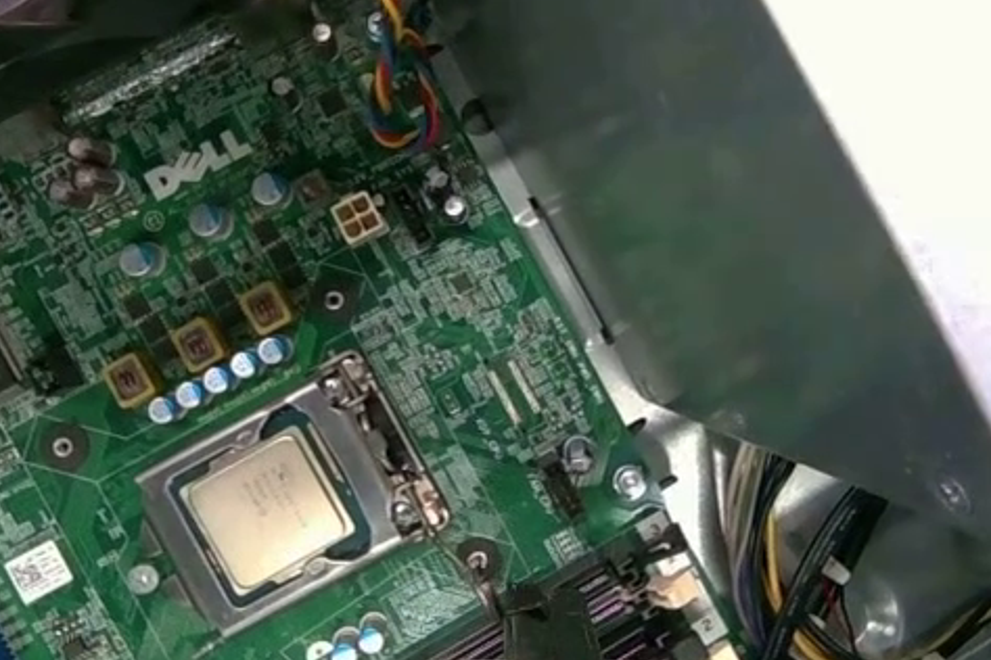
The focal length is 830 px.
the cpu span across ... 32 millimeters
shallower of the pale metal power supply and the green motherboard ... the pale metal power supply
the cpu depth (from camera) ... 201 millimeters
